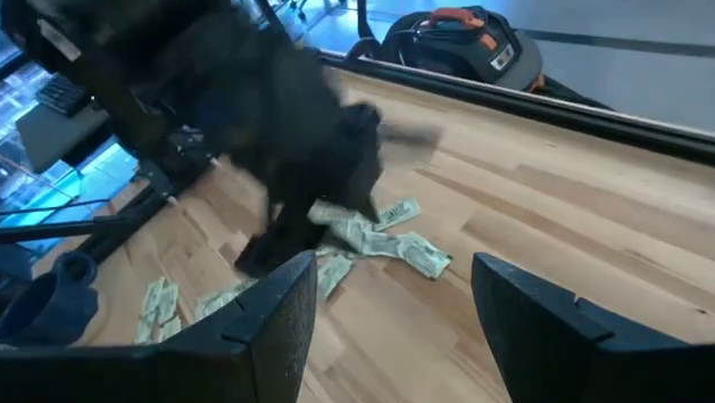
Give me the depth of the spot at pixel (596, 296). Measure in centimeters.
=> 32.6 cm
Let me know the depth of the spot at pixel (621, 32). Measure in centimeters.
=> 171.8 cm
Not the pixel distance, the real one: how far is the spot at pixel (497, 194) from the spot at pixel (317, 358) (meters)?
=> 0.276 m
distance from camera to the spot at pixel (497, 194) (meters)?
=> 0.433 m
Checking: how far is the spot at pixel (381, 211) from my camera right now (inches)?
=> 19.3 in
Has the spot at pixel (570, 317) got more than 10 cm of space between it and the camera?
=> nope
